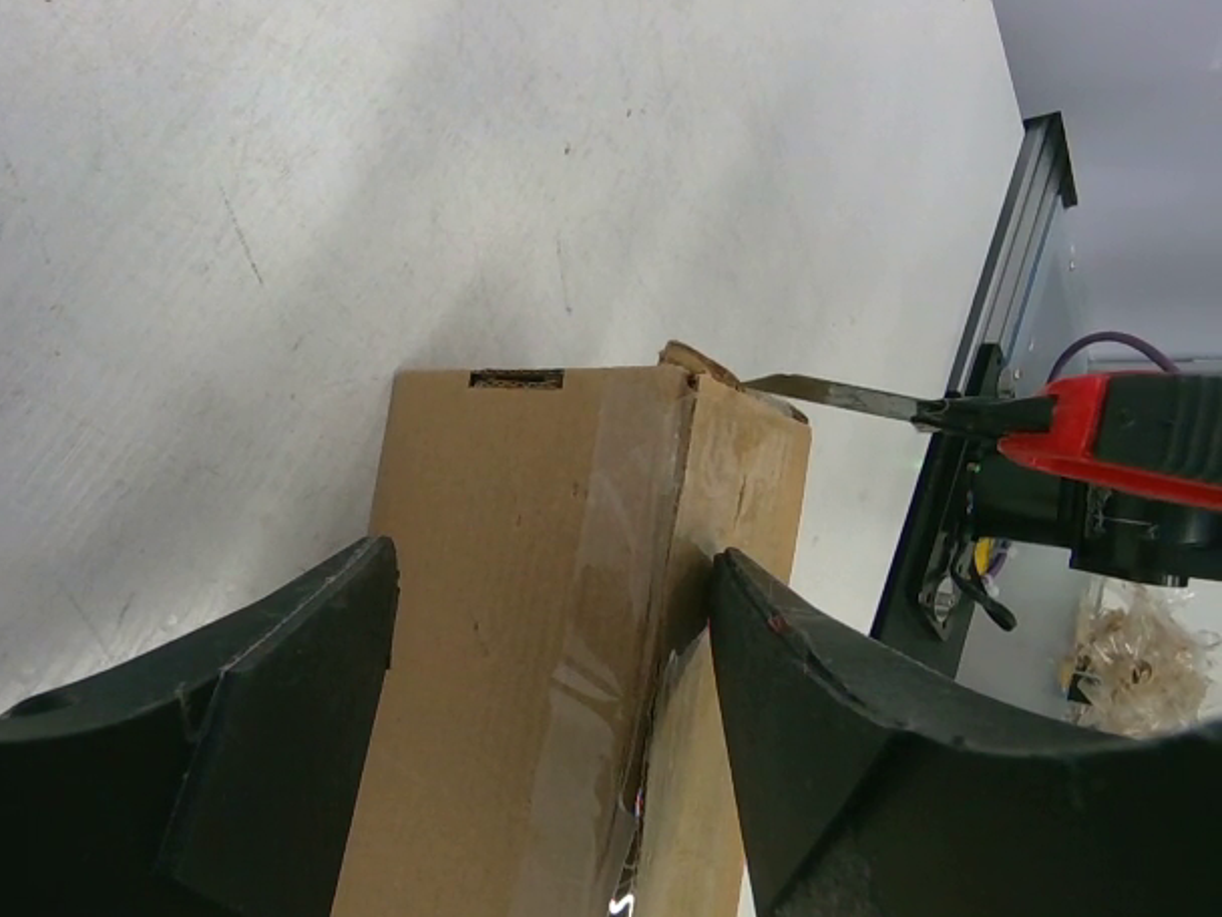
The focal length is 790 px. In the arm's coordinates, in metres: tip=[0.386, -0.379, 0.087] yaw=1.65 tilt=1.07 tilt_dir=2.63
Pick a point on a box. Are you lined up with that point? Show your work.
Box: at (559, 507)
Spot straight below the gripper: (548, 562)
Gap right in the image: about 0.003 m
Gap up in the image: about 0.010 m
Image right, in the arm's axes = (cos(yaw), sin(yaw)) = (cos(1.65), sin(1.65)) = (-0.079, 0.997)
Image up, in the arm's axes = (-sin(yaw), cos(yaw)) = (-0.997, -0.079)
Move = gap right * image right + gap up * image up = 0.003 * (-0.079, 0.997) + 0.010 * (-0.997, -0.079) = (-0.010, 0.002) m
Target = tip + move = (0.386, -0.379) + (-0.010, 0.002) = (0.376, -0.377) m
Distance to move = sqrt((-0.010)^2 + 0.002^2) = 0.010 m
Lined up (within 0.02 m)? 0.010 < 0.02, so yes
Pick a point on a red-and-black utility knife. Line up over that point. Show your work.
Red-and-black utility knife: at (1138, 433)
Spot straight below the gripper: (548, 562)
Gap right in the image: about 0.041 m
Gap up in the image: about 0.026 m
Image right, in the arm's axes = (cos(yaw), sin(yaw)) = (cos(1.65), sin(1.65)) = (-0.079, 0.997)
Image up, in the arm's axes = (-sin(yaw), cos(yaw)) = (-0.997, -0.079)
Move = gap right * image right + gap up * image up = 0.041 * (-0.079, 0.997) + 0.026 * (-0.997, -0.079) = (-0.029, 0.039) m
Target = tip + move = (0.386, -0.379) + (-0.029, 0.039) = (0.357, -0.340) m
Distance to move = sqrt((-0.029)^2 + 0.039^2) = 0.049 m
Lined up already (within 0.02 m)? 0.049 >= 0.02, so no
